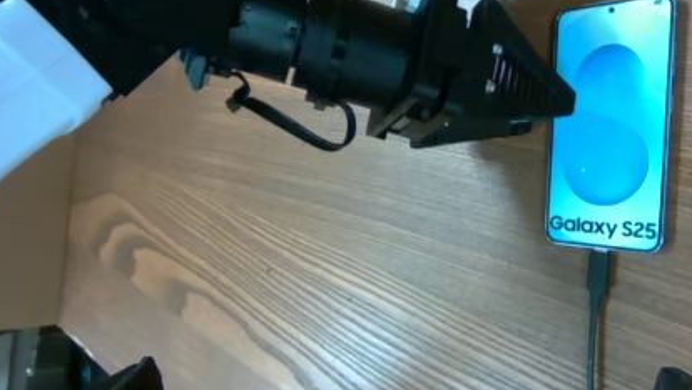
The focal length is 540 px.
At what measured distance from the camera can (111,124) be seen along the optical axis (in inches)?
29.55

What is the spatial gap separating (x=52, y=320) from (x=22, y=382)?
59.90 inches

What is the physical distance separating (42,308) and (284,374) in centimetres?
50.5

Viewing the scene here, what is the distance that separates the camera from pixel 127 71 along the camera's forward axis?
0.22 m

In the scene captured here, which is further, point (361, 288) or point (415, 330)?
point (361, 288)

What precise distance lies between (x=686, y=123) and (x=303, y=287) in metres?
0.33

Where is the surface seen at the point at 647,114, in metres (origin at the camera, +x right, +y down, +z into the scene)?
(0.170, -0.045, 0.287)

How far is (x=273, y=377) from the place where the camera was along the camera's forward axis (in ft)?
1.71

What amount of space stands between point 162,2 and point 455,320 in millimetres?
277

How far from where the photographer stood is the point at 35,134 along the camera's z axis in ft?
0.70

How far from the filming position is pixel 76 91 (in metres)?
0.21

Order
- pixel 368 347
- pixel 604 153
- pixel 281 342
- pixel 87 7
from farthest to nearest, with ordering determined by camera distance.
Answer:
pixel 281 342
pixel 368 347
pixel 604 153
pixel 87 7

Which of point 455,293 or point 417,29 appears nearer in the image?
point 417,29

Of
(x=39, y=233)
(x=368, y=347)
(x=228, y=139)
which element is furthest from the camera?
(x=39, y=233)

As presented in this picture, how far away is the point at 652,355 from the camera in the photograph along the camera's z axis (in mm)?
292

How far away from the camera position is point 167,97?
2.150 ft

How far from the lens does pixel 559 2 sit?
13.04 inches

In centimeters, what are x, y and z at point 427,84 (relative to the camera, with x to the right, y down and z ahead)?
(3.9, -5.2, 25.6)

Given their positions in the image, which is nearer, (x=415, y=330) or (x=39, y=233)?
(x=415, y=330)

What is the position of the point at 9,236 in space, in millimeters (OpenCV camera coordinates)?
(-456, 57, 792)

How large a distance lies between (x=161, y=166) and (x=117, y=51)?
465 millimetres

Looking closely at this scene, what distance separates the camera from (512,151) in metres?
0.35
